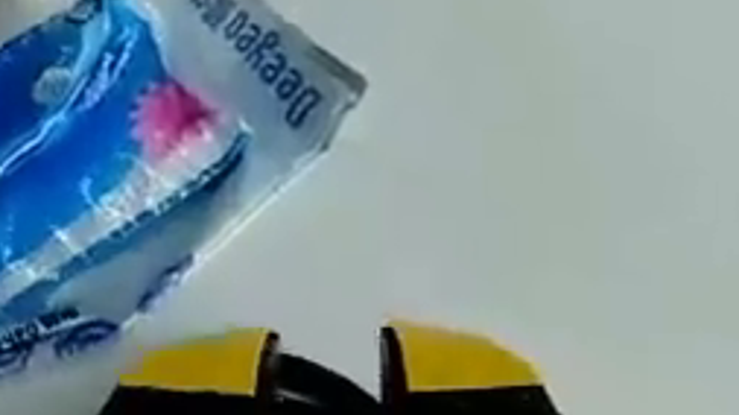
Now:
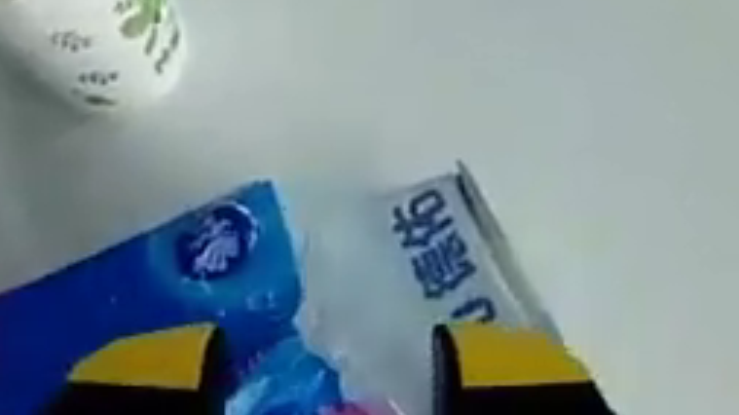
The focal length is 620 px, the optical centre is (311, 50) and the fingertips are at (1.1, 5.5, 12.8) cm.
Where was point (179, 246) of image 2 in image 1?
[64, 16]
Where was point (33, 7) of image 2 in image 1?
out of view
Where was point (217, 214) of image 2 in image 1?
out of view
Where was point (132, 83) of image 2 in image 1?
out of view
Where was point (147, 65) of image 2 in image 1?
out of view
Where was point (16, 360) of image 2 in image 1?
out of view
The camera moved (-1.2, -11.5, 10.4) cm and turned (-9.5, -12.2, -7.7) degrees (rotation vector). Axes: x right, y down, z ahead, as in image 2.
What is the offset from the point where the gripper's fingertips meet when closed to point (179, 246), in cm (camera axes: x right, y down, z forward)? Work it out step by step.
Same point in image 1: (64, 16)
Lens distortion: small
With the camera's turn undone = (64, 16) rotated by (9.5, 12.2, 7.7) degrees = (216, -107)
Parallax in y = -107 − 246 = -353 px
Pixels from centre = -107 − 50 = -157 px
Depth = (focal length × move down − pixels from centre × move ahead) ÷ parallax = (620 × (-11.5) − (-157) × 10.4) ÷ (-353) = (-7130 − (-1632.8)) ÷ (-353) = -5497.2 ÷ (-353) = 15.6 cm
Right of the camera ≈ -3.5 cm
Down from the camera ≈ 5.2 cm
Offset = (right, down, depth) − fingertips = (-3.5, 5.2, 15.6) − (1.1, 5.5, 12.8) = (-4.6, -0.3, 2.8) cm
Between the fingers? no
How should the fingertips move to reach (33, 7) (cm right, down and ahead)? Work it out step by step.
Same point in image 1: out of view, so can't triangulate
Estimated depth ≈ 13.6 cm
Right of the camera ≈ -6.6 cm
Down from the camera ≈ -1.0 cm
Offset = (right, down, depth) − fingertips = (-6.6, -1.0, 13.6) − (1.1, 5.5, 12.8) = (-7.7, -6.5, 0.8) cm
Between the fingers? no
